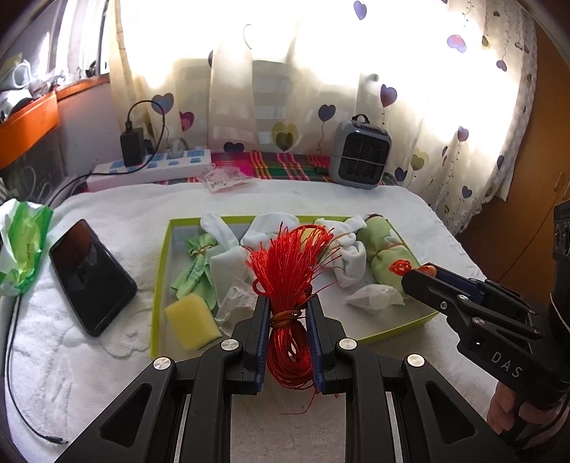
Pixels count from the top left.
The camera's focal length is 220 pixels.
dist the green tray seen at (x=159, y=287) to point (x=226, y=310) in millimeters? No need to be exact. 60 mm
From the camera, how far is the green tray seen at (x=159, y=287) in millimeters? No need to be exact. 162 mm
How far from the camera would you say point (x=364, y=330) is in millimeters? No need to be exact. 192 mm
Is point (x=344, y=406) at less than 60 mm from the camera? no
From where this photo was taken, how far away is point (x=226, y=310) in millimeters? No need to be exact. 168 mm
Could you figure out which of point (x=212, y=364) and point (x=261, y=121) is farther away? point (x=261, y=121)
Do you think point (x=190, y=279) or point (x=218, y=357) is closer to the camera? point (x=218, y=357)
